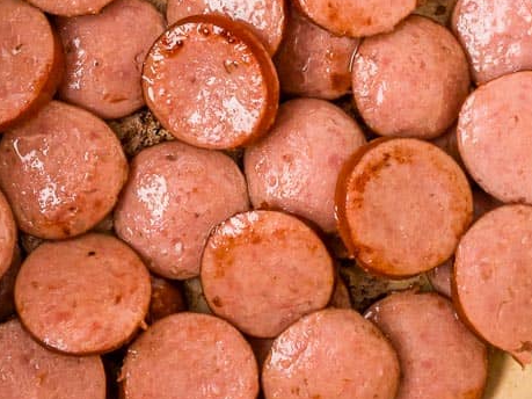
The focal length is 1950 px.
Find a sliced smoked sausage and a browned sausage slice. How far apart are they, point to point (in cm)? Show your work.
Sliced smoked sausage: pixel (189, 385), depth ~ 42.0 cm
Browned sausage slice: pixel (520, 280), depth ~ 41.7 cm
Difference across the image ~ 7.4 cm
Depth difference = 42.0 - 41.7 = 0.3 cm
Straight-line distance = sqrt(difference across the image**2 + depth difference**2) = sqrt(7.4**2 + 0.3**2) = 7.4 cm
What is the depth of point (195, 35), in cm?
42.0
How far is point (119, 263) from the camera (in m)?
0.427
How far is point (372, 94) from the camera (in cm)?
42.5
